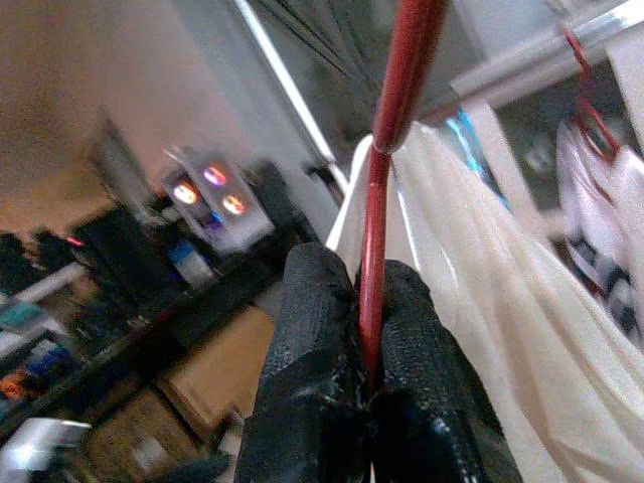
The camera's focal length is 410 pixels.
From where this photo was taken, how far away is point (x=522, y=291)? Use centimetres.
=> 19.0 centimetres
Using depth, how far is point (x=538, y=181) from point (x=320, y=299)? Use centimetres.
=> 106.7 centimetres
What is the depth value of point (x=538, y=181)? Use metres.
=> 0.981 metres
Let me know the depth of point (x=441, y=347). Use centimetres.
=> 6.3 centimetres
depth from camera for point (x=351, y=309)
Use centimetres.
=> 6.9 centimetres
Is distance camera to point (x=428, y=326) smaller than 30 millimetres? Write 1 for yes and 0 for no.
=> 0
